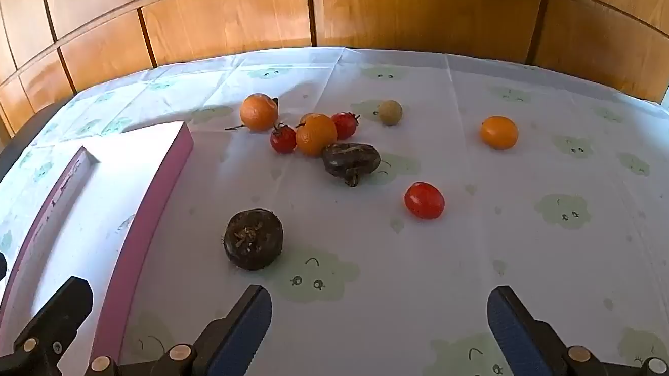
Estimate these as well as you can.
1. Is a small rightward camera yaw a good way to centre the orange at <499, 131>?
Yes
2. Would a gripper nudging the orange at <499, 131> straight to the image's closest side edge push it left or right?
Right
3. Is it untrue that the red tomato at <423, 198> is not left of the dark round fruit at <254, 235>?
No
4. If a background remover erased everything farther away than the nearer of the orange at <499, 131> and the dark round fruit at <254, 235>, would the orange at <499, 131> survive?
No
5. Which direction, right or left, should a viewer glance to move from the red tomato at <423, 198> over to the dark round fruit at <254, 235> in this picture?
Left
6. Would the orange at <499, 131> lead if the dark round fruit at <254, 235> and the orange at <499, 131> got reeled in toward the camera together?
No
